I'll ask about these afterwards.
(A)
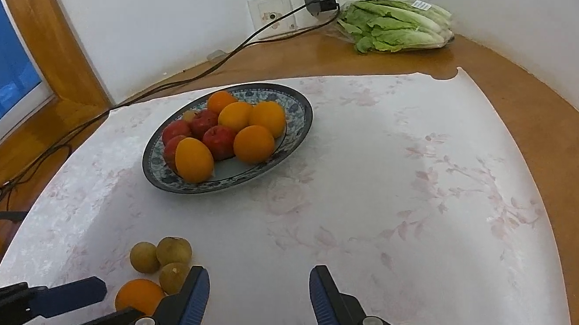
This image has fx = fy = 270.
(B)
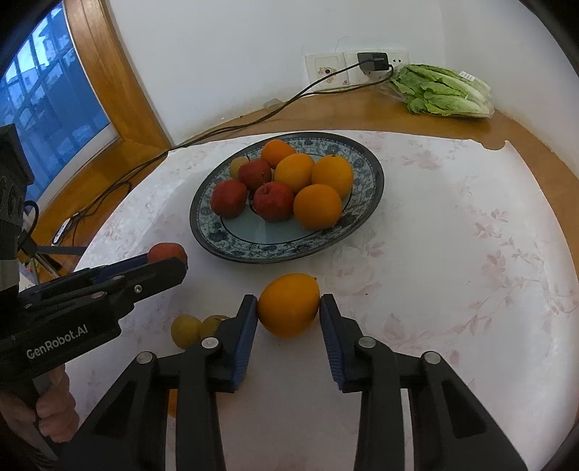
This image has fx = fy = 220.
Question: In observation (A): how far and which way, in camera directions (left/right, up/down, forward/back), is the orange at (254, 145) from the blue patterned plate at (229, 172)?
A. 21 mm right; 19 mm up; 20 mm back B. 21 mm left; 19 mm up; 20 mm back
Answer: A. 21 mm right; 19 mm up; 20 mm back

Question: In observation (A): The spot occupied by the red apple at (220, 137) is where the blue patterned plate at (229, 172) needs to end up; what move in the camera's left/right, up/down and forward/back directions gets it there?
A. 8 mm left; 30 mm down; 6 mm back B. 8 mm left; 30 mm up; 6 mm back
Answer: B. 8 mm left; 30 mm up; 6 mm back

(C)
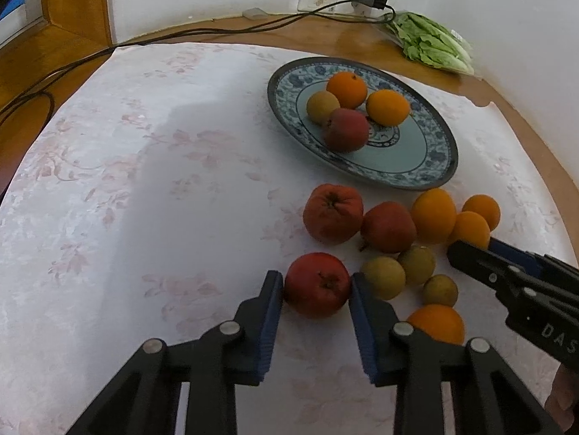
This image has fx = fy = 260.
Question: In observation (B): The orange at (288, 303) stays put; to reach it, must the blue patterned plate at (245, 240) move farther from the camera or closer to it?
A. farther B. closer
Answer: B. closer

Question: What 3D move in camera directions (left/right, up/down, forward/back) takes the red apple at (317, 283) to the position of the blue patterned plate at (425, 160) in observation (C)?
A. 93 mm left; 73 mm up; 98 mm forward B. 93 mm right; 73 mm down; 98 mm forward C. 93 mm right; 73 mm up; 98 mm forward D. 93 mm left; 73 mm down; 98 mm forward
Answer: C. 93 mm right; 73 mm up; 98 mm forward

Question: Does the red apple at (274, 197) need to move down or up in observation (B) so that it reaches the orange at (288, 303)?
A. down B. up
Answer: A. down

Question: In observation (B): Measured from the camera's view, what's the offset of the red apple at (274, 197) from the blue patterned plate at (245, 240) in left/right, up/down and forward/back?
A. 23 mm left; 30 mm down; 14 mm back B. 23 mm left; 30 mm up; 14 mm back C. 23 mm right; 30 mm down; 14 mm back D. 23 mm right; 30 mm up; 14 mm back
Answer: D. 23 mm right; 30 mm up; 14 mm back

